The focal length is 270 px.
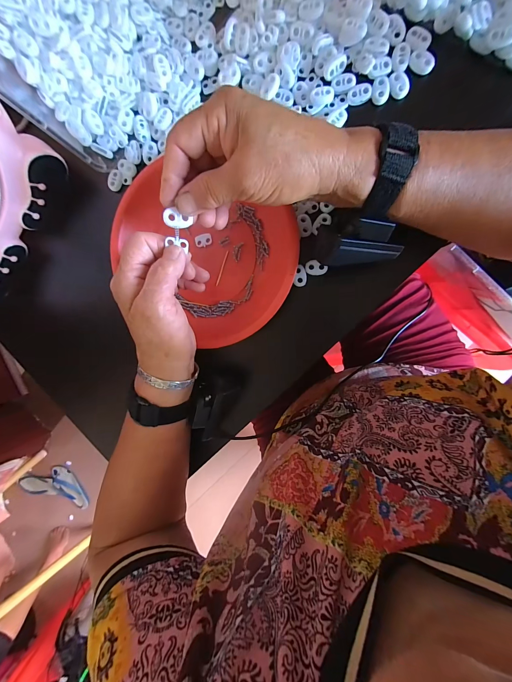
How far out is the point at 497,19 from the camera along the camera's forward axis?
0.218m

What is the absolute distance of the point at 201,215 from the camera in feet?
0.728

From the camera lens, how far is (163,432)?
0.816 ft

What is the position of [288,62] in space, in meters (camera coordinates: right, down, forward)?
(0.030, -0.263, 0.253)

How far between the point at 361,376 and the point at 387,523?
0.237m

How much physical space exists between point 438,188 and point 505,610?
240 millimetres

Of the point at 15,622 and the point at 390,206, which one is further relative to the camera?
the point at 15,622

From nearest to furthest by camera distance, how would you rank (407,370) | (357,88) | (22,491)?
(357,88) < (407,370) < (22,491)

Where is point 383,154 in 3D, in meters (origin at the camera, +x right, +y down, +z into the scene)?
(0.083, -0.122, 0.174)

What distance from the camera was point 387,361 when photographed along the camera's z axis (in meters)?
0.429

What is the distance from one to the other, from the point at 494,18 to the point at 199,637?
515 millimetres

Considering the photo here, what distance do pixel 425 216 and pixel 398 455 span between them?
0.614ft

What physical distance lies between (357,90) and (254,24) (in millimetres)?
115

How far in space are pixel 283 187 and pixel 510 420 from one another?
0.216 m

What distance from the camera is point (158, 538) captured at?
27.8 centimetres

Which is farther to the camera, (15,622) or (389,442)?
(15,622)

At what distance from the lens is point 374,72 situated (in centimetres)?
24.6

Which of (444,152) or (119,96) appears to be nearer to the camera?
(444,152)

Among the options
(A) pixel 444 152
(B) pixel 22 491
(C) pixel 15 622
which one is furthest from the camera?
(B) pixel 22 491

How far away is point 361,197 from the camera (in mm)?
193

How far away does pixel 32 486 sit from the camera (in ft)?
4.329

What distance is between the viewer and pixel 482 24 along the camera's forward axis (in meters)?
0.221

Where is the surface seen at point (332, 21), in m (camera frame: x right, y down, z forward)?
(0.069, -0.288, 0.241)
